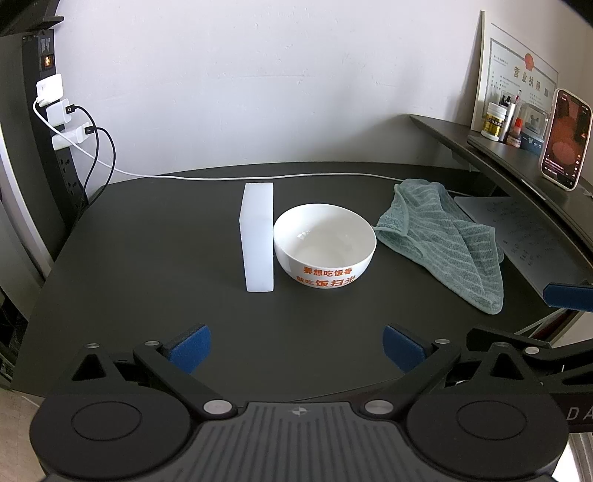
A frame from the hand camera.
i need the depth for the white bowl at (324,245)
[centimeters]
36.0 centimeters, roughly.
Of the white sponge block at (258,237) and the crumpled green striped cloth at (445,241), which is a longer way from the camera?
The more distant is the crumpled green striped cloth.
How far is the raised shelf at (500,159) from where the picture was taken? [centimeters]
The raised shelf at (500,159) sits about 32.8 centimeters away.
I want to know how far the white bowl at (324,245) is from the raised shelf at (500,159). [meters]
My estimate is 0.318 meters.
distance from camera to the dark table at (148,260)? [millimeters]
About 340 millimeters.
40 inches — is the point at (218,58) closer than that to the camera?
yep
